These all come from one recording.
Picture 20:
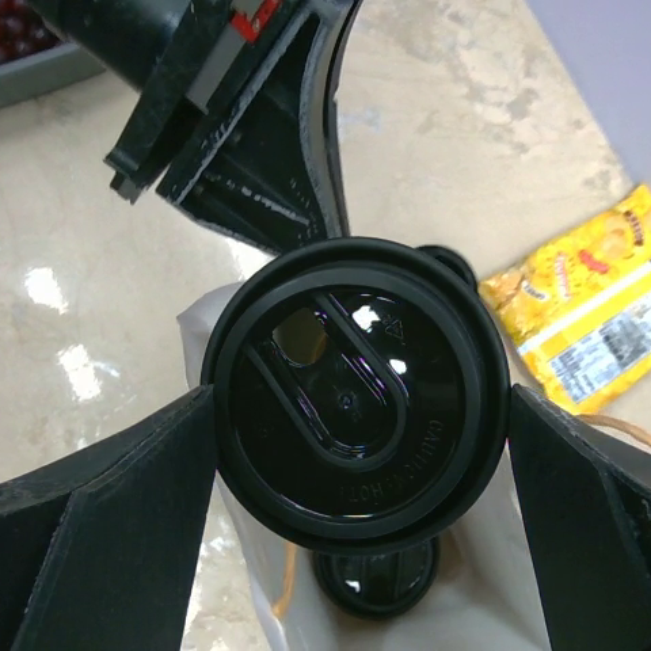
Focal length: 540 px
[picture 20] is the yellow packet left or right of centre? Right
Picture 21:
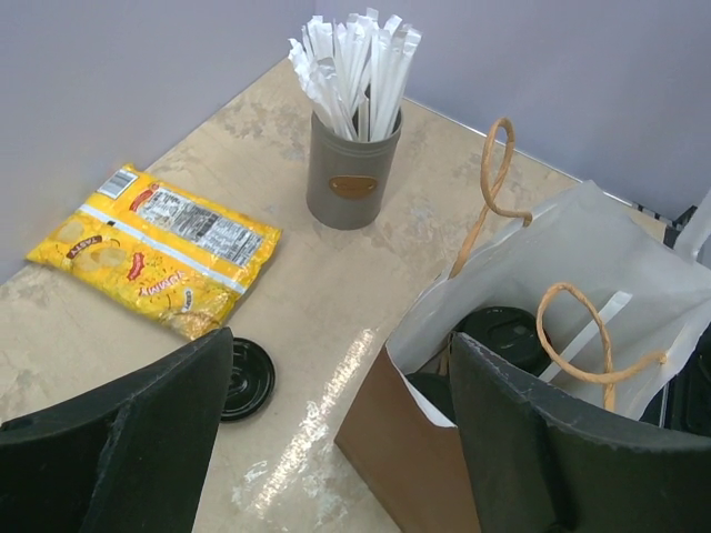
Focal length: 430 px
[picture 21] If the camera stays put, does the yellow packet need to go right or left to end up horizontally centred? Right
